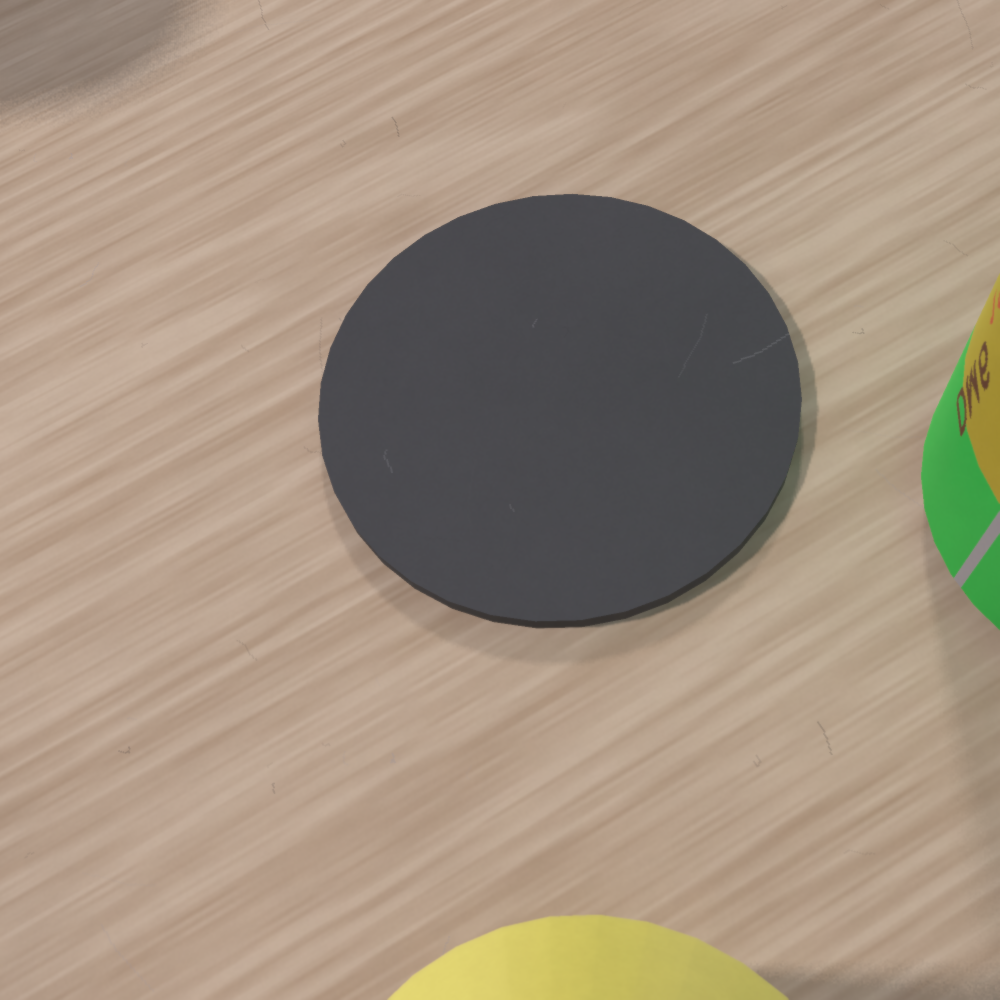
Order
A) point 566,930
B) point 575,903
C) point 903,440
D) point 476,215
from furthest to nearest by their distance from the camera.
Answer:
point 476,215 → point 903,440 → point 575,903 → point 566,930

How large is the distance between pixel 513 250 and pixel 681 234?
3.3 cm

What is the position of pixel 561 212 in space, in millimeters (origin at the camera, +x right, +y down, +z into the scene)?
(12, -57, 244)

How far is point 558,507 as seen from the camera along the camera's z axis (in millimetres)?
218

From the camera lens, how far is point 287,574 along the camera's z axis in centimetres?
22.3

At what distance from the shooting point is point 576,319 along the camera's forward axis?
0.23 metres

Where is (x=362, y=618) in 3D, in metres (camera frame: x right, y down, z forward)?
(-0.024, 0.021, 0.218)

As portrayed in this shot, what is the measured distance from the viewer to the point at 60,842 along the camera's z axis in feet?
0.68

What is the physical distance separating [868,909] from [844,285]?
0.374ft

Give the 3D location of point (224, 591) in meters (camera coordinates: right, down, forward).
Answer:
(-0.050, 0.017, 0.223)

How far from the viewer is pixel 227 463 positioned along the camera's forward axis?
23.4 cm

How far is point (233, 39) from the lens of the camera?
0.909 ft

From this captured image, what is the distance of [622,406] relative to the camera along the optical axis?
225 mm

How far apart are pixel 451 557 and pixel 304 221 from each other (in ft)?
0.28

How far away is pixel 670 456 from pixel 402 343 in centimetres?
5.6

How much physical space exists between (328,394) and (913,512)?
10.9 centimetres

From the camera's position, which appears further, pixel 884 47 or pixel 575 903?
pixel 884 47

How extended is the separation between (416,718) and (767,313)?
9.9 cm

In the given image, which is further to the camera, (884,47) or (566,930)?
(884,47)

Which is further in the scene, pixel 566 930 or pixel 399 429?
pixel 399 429

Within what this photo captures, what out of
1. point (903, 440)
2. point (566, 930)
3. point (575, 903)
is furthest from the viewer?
point (903, 440)

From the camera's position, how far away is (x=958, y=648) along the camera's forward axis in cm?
20.5

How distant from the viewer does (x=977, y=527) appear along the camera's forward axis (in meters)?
0.19
